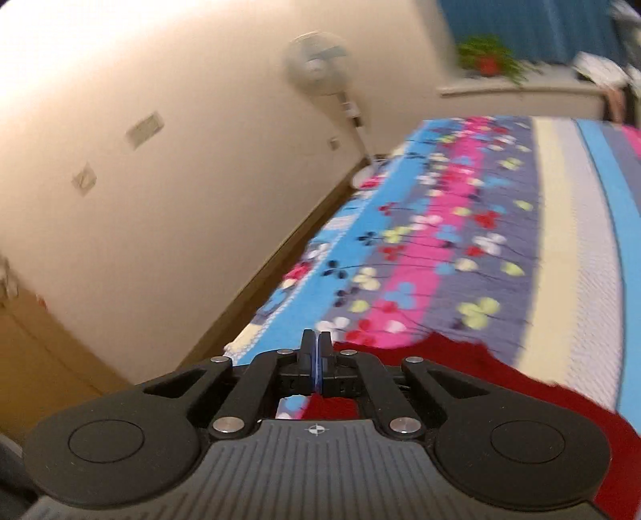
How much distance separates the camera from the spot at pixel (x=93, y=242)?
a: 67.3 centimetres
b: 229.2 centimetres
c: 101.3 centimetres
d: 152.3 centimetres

c

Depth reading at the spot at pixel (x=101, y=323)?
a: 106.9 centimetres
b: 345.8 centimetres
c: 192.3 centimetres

a

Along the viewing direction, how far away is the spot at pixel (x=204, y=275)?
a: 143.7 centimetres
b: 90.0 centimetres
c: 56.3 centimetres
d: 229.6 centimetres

a

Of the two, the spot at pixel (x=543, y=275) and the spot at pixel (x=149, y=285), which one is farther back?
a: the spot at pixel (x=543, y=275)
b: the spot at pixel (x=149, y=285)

b

